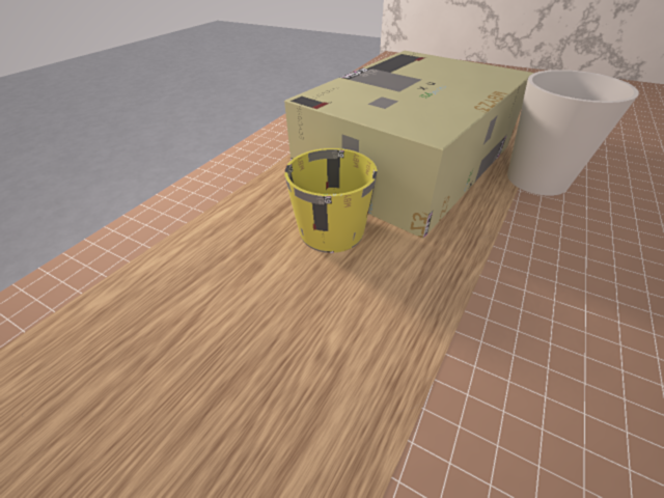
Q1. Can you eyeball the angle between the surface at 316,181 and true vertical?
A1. Around 7°

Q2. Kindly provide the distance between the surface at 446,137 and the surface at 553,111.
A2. Around 0.104 metres

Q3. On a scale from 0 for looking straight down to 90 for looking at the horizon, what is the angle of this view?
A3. Around 47°

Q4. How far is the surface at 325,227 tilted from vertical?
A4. Around 7°

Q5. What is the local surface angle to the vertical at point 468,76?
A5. Around 90°

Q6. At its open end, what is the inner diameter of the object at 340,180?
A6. Around 0.061 metres

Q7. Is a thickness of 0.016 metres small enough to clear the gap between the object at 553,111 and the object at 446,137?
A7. No

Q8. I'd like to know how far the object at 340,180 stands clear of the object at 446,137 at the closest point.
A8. Around 0.004 metres

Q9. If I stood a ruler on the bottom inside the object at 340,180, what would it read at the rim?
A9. Around 0.052 metres

